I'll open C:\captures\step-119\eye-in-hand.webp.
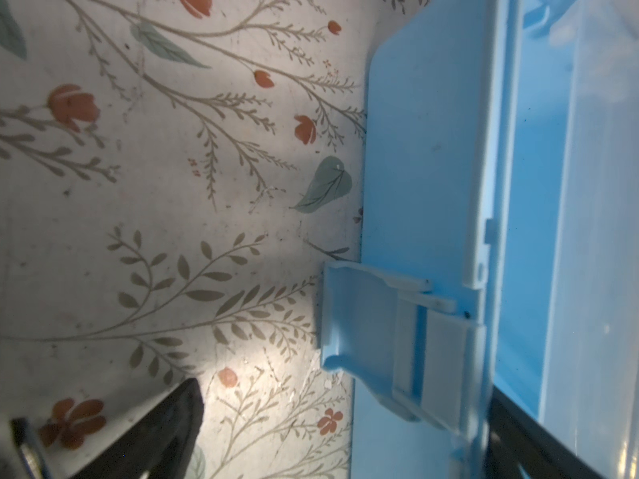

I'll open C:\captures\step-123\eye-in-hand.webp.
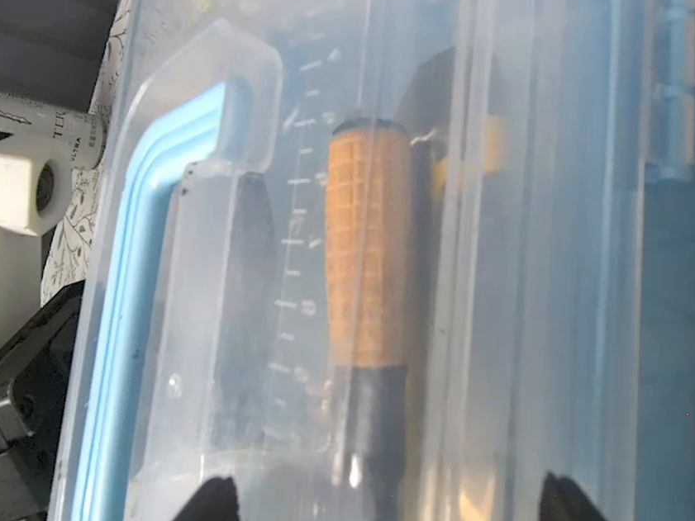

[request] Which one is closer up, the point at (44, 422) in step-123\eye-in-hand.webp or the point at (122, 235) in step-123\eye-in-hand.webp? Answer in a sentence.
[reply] Of the two, the point at (44, 422) in step-123\eye-in-hand.webp and the point at (122, 235) in step-123\eye-in-hand.webp, the one nearest the camera is the point at (122, 235) in step-123\eye-in-hand.webp.
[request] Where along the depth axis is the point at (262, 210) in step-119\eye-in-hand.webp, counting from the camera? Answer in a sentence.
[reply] The point at (262, 210) in step-119\eye-in-hand.webp appears at a camera distance of 4.5 in.
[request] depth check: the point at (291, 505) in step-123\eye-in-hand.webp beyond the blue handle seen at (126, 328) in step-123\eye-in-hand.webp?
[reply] no
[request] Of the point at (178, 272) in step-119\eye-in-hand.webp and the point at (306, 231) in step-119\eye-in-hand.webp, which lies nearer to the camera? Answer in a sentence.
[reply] Between the point at (178, 272) in step-119\eye-in-hand.webp and the point at (306, 231) in step-119\eye-in-hand.webp, the one that comes first in depth is the point at (178, 272) in step-119\eye-in-hand.webp.
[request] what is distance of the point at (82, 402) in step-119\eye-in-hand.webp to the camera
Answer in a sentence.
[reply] Seen from the camera, the point at (82, 402) in step-119\eye-in-hand.webp lies at a depth of 3.6 in.
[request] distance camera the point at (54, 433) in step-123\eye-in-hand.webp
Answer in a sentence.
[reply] The range from the camera to the point at (54, 433) in step-123\eye-in-hand.webp is 9.1 in.
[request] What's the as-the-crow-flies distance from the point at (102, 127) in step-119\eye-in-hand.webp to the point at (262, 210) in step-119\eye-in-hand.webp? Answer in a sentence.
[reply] Measured point to point, the point at (102, 127) in step-119\eye-in-hand.webp and the point at (262, 210) in step-119\eye-in-hand.webp are 2.2 in apart.
